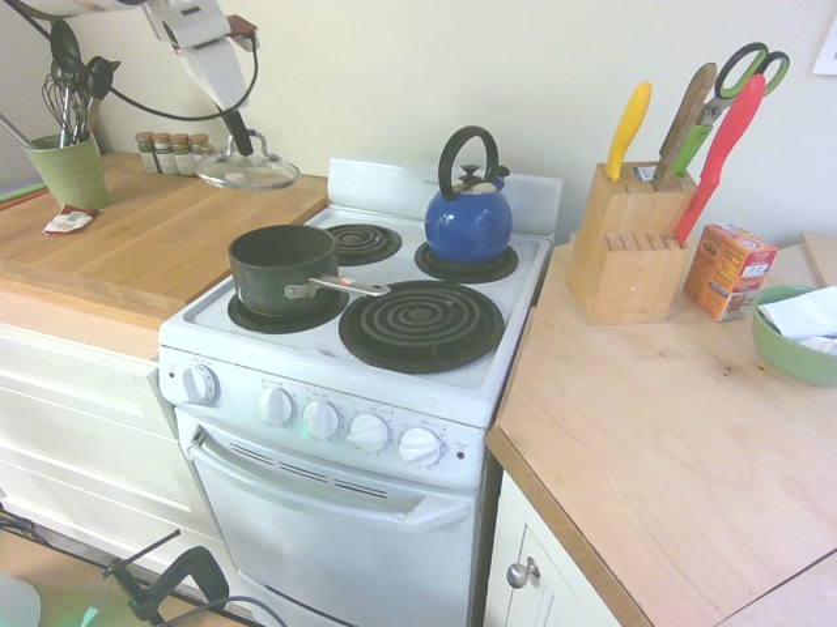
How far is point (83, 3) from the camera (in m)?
0.519
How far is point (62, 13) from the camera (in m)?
0.548
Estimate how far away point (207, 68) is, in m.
0.588
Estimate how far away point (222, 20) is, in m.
0.578
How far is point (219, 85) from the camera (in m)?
0.601
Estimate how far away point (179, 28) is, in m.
0.565
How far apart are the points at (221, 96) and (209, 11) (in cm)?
9.0
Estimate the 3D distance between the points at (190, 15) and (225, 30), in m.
0.039
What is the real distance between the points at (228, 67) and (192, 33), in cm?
4.7
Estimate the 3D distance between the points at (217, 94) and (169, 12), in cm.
9.8
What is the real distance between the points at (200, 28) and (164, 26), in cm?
5.3
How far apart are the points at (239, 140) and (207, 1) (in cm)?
18.2
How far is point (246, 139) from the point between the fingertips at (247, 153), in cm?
2.8
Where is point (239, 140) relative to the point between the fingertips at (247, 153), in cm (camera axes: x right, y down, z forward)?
-0.2, -1.0, -2.7
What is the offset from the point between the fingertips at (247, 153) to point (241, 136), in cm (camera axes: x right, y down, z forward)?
0.1, -1.5, -3.0
